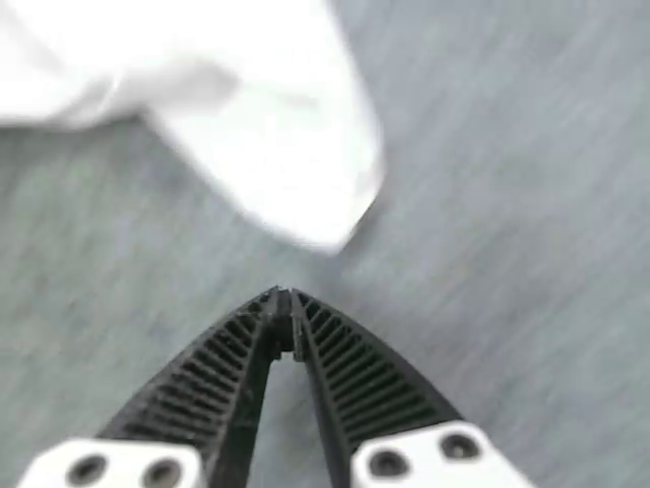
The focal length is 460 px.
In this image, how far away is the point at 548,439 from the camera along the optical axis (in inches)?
6.87

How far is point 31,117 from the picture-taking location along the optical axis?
144 millimetres

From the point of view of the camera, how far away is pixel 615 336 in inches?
7.57

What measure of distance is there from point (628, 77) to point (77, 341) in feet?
0.869

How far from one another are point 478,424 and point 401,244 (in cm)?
7.0

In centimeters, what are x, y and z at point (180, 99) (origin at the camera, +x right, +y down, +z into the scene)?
(-4.8, -4.8, 15.9)

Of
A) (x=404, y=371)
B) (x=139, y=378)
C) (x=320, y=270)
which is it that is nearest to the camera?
(x=404, y=371)

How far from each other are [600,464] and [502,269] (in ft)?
0.275

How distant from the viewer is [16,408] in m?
0.130

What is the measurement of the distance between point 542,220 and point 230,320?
0.144m

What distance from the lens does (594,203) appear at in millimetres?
203

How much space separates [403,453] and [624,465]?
0.162 meters

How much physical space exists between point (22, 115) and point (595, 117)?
23.2 centimetres

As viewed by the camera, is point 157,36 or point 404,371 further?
point 157,36

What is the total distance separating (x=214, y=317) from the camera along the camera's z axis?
150mm

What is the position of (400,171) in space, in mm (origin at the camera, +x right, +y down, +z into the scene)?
(32, -26, 179)

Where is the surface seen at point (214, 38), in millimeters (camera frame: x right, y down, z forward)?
(-38, -72, 167)

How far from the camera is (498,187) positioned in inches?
7.51

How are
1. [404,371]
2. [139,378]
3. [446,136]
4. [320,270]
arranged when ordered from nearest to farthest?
[404,371]
[139,378]
[320,270]
[446,136]

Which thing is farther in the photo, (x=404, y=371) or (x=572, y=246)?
(x=572, y=246)

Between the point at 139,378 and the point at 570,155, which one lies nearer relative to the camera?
the point at 139,378

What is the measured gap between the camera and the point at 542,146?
7.94 inches

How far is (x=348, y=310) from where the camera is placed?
0.163 metres
